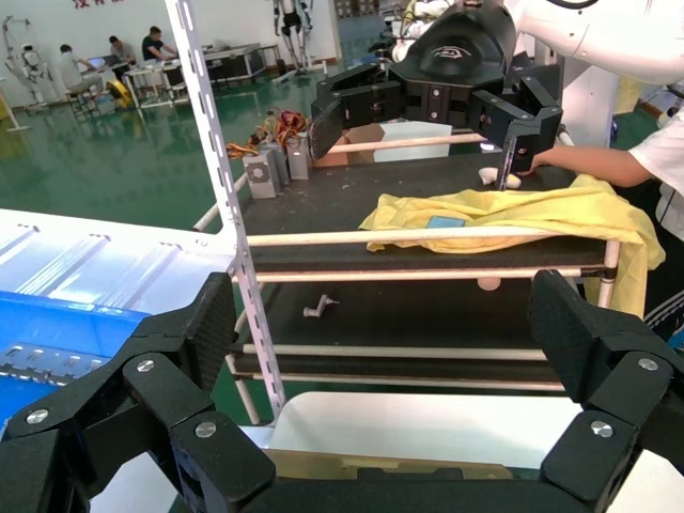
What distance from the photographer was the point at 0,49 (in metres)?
5.73

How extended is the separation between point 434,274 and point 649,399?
106.8 centimetres

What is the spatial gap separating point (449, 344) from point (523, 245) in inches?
17.34

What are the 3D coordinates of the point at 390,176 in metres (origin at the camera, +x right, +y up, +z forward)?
(0.172, 0.281, 1.645)

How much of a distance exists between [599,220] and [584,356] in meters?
1.06

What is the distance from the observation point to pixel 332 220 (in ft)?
4.58

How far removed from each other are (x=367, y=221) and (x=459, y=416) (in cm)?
68.5

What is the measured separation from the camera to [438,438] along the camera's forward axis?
28.83 inches

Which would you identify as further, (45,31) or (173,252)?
(45,31)

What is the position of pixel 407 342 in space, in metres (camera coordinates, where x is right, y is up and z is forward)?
(0.206, -0.269, 1.448)

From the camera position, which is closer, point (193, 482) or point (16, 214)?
point (193, 482)

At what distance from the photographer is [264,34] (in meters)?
5.97

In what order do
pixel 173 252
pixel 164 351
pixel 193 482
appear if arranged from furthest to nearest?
1. pixel 173 252
2. pixel 164 351
3. pixel 193 482

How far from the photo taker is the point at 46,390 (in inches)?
18.09

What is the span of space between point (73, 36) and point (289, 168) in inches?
224.77

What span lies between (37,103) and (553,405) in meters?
7.07

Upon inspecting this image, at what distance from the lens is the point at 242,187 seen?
5.392 ft

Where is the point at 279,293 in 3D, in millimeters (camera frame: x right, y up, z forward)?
(-226, -134, 1699)

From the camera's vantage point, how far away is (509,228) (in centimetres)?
109.0

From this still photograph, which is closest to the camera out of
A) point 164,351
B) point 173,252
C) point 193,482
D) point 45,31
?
point 193,482

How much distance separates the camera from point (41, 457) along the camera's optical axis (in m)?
0.08

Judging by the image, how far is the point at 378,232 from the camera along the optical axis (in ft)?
3.88

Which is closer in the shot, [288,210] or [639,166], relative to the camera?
[639,166]
